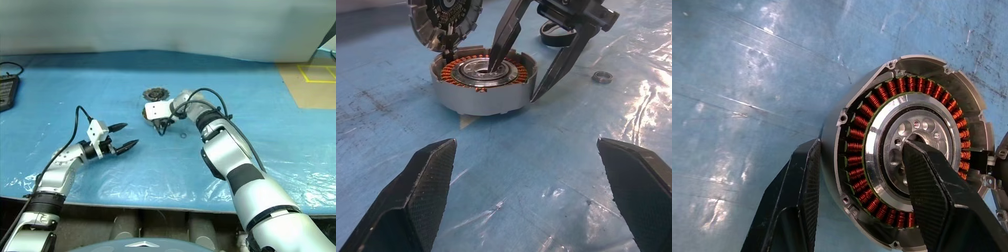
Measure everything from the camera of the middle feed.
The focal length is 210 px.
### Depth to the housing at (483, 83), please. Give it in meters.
0.165 meters

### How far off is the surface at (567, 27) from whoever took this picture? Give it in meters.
0.162 meters

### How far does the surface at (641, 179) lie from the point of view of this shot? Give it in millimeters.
71 millimeters

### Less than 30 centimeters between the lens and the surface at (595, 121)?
yep

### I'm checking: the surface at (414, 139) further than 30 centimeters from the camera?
nope

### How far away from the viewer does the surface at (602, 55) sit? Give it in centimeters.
26.3 centimeters

